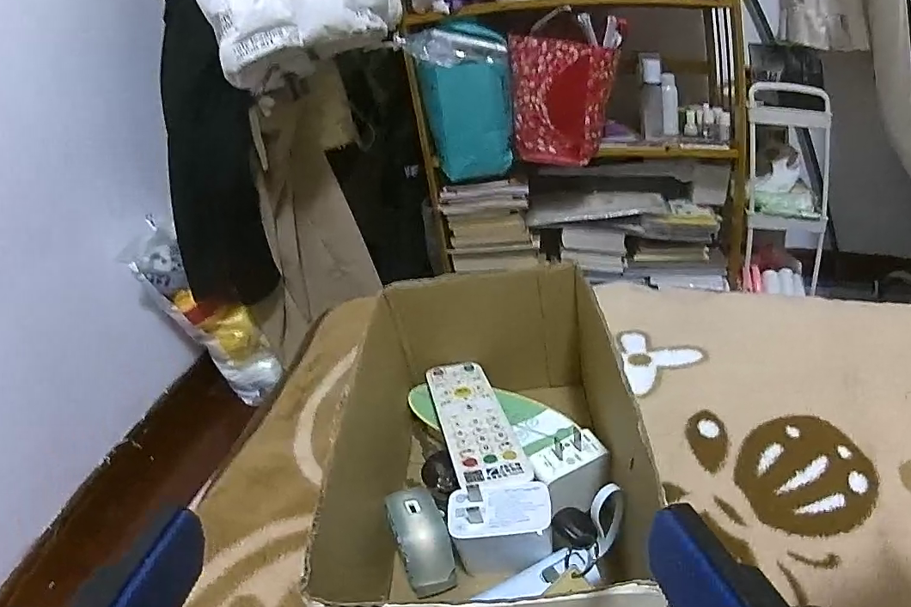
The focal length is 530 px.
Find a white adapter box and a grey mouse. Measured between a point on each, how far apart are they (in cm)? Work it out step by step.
White adapter box: pixel (501, 525), depth ≈ 24.9 cm
Grey mouse: pixel (422, 551), depth ≈ 25.8 cm
Offset in the image plane ≈ 4.2 cm
Depth offset = 25.8 - 24.9 = 0.9 cm
Straight-line distance = √(offset in the image plane² + depth offset²) = √(4.2² + 0.9²) = 4.3 cm
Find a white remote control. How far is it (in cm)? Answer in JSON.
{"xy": [475, 427], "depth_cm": 32.5}
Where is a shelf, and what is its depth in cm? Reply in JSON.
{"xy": [663, 151], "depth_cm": 94.6}
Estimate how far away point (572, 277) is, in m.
0.353
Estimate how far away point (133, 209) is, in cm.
100.4
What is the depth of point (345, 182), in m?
1.123
